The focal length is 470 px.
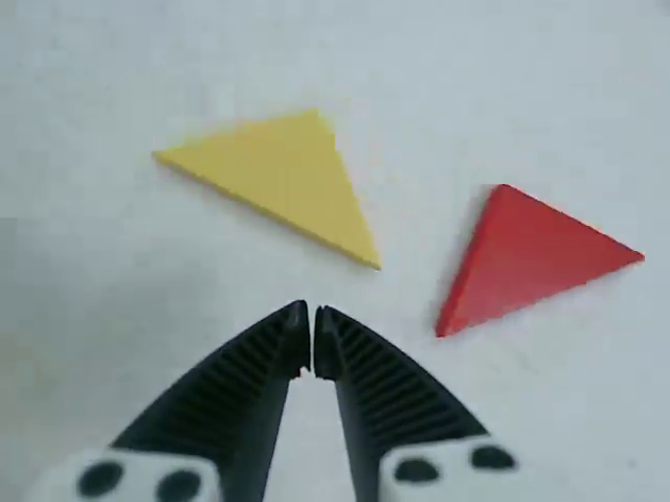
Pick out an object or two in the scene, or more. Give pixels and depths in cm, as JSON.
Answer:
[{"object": "red triangle", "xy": [522, 257], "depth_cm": 18.8}, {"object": "yellow triangle", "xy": [276, 173], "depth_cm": 18.5}]

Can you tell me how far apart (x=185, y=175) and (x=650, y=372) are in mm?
206

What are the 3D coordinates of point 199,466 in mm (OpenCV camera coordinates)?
(-23, 34, 75)

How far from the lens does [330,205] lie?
0.19m

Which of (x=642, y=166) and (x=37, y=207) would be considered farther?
(x=642, y=166)

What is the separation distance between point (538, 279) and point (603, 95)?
0.296ft

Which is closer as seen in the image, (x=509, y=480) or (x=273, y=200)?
(x=509, y=480)

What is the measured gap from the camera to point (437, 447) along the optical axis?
78mm

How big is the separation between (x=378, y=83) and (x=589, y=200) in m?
0.10

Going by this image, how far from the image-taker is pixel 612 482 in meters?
0.19

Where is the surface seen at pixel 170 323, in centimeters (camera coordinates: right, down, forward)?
(-6.7, 2.8, 18.1)

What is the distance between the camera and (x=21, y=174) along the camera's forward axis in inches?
7.20

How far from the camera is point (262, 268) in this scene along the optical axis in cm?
18.7

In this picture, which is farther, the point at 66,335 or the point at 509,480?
the point at 66,335

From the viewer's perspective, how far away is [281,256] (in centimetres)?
18.8

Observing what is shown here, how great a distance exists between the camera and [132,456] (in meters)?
0.08

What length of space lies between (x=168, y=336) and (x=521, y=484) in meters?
0.14

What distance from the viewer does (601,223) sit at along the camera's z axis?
201mm
